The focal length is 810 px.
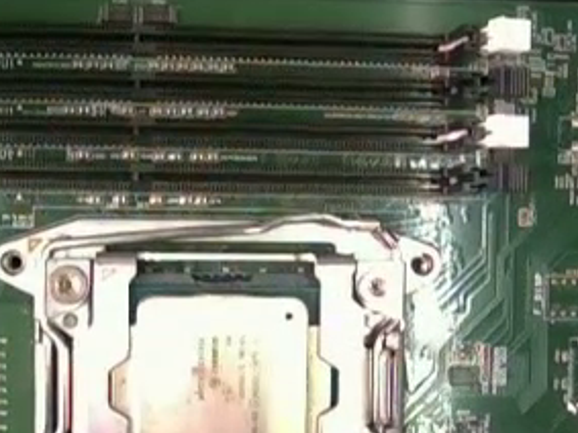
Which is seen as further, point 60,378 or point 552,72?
point 552,72

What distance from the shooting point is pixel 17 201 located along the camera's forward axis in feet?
0.588

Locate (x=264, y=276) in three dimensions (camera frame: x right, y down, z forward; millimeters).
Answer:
(-6, 14, 186)

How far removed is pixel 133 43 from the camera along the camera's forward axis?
185 millimetres

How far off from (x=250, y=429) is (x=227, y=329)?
0.023m

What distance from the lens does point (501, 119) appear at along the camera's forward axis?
184 millimetres

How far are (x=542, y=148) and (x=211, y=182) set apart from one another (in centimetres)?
8.1

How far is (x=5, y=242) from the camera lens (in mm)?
178

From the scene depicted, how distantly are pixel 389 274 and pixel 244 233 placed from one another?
3.5cm

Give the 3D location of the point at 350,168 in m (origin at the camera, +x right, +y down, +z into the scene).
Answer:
(0.014, -0.011, 0.194)

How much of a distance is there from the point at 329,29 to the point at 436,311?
71mm

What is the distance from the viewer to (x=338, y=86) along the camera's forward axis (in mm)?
194

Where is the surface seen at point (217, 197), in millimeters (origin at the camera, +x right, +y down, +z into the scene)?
(-17, -4, 188)

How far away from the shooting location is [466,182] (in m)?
0.193

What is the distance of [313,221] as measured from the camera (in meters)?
0.191

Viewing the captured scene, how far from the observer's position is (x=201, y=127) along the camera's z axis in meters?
0.187

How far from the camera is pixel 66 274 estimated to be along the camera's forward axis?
0.175m

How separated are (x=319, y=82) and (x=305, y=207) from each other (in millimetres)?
29

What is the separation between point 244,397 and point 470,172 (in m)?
0.072

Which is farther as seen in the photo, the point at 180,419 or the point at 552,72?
the point at 552,72
